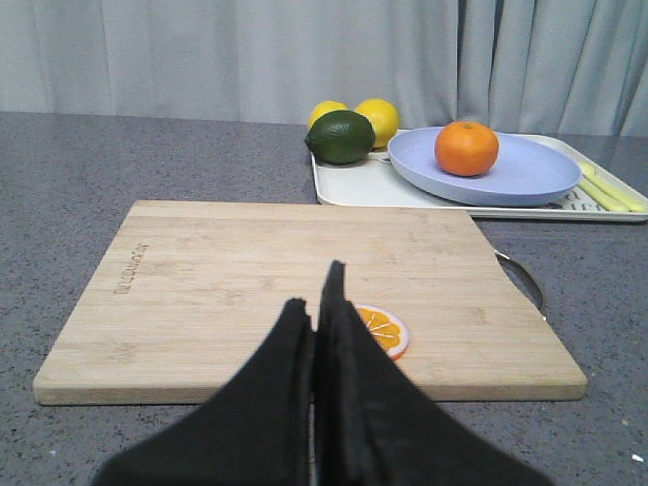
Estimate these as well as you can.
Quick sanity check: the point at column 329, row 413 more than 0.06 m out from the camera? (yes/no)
yes
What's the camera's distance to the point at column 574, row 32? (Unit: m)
approximately 0.771 m
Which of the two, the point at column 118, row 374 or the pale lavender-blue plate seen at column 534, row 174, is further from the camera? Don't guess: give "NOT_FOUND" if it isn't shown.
the pale lavender-blue plate seen at column 534, row 174
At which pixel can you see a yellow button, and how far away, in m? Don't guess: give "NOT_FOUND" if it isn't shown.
NOT_FOUND
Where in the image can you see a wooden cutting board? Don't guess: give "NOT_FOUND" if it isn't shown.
column 251, row 286
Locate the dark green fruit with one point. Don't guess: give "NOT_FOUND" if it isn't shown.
column 341, row 135
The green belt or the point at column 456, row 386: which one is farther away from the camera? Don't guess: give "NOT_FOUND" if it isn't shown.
NOT_FOUND
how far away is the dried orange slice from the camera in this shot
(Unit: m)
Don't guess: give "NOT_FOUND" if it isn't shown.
approximately 0.352 m
